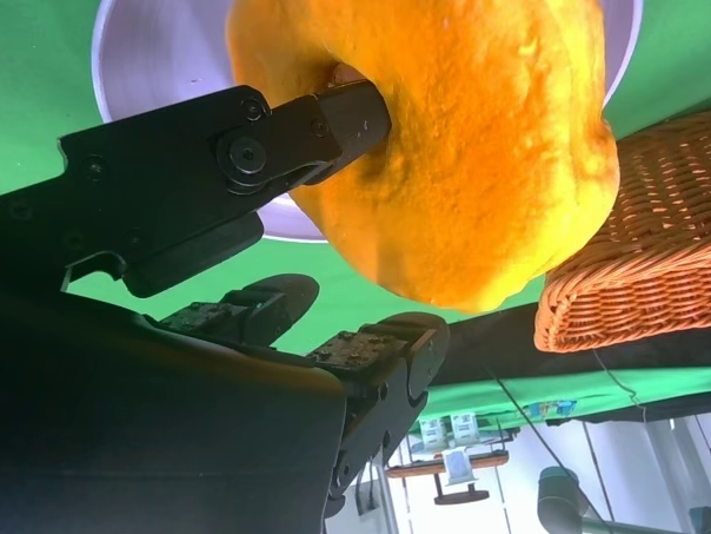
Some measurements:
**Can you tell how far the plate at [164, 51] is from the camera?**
roughly 154mm

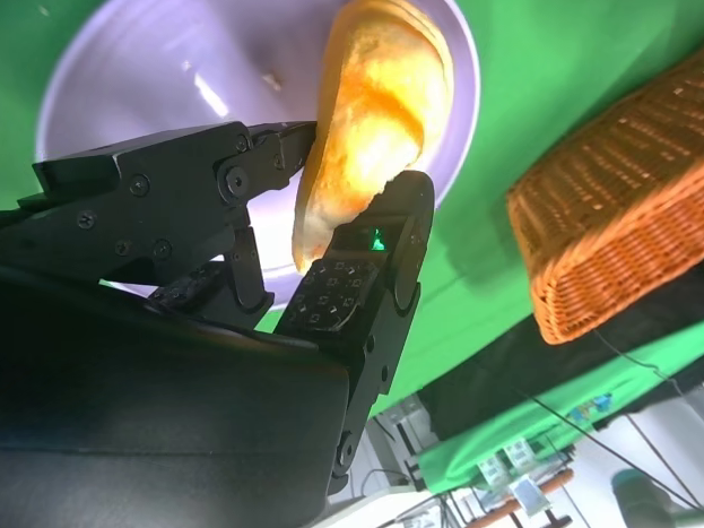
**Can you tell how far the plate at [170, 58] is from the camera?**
roughly 161mm

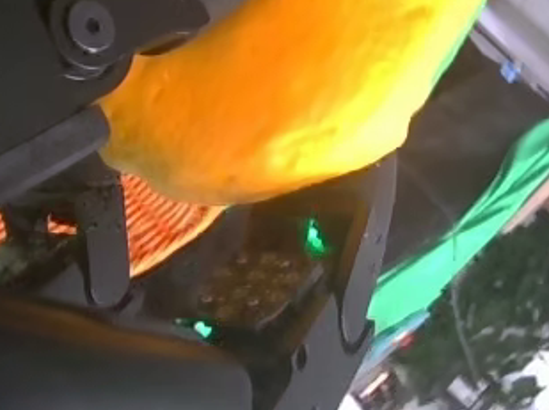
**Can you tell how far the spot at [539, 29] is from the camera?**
roughly 2150mm

